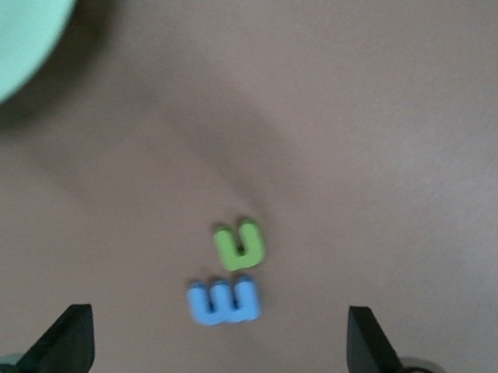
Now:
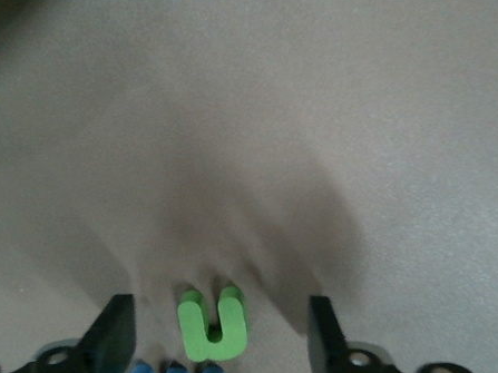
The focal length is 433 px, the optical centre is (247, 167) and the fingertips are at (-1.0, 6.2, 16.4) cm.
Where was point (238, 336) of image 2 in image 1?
[257, 248]
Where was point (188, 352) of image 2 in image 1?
[225, 265]
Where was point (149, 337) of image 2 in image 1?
[199, 261]
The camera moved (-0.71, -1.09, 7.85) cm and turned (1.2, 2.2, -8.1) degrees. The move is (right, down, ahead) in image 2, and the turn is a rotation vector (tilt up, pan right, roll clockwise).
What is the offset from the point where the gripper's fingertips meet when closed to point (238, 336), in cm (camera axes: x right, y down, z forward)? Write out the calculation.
Same point in image 1: (257, 248)
Lens distortion: small
Corrected for the turn = (257, 248) rotated by (-1.2, -2.2, 8.1) degrees = (228, 257)
Parallax in y = 257 - 336 = -79 px
Pixels from centre = 257 - 167 = 90 px
Depth = (focal length * move down - pixels from centre * move ahead) / parallax = (433 * (-1.09) - 90 * 7.85) / (-79) = (-471.97 - 706.5) / (-79) = -1178.47 / (-79) = 14.9 cm
Right of the camera = (x - centre x) * depth / focal length = (238 - 247) * 14.9 / 433 = -0.3 cm
Down from the camera = (y - centre y) * depth / focal length = (336 - 167) * 14.9 / 433 = 5.8 cm
Offset = (right, down, depth) - fingertips = (-0.3, 5.8, 14.9) - (-1.0, 6.2, 16.4) = (0.7, -0.4, -1.5) cm
Would closing now pinch that exact spot? yes
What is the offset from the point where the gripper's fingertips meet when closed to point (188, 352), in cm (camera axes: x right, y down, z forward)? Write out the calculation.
Same point in image 1: (225, 265)
Lens distortion: small
Corrected for the turn = (225, 265) rotated by (-1.2, -2.2, 8.1) degrees = (194, 270)
Parallax in y = 270 - 352 = -82 px
Pixels from centre = 270 - 167 = 103 px
Depth = (focal length * move down - pixels from centre * move ahead) / parallax = (433 * (-1.09) - 103 * 7.85) / (-82) = (-471.97 - 808.55) / (-82) = -1280.52 / (-82) = 15.6 cm
Right of the camera = (x - centre x) * depth / focal length = (188 - 247) * 15.6 / 433 = -2.1 cm
Down from the camera = (y - centre y) * depth / focal length = (352 - 167) * 15.6 / 433 = 6.7 cm
Offset = (right, down, depth) - fingertips = (-2.1, 6.7, 15.6) - (-1.0, 6.2, 16.4) = (-1.1, 0.5, -0.8) cm
Would closing now pinch that exact spot? yes
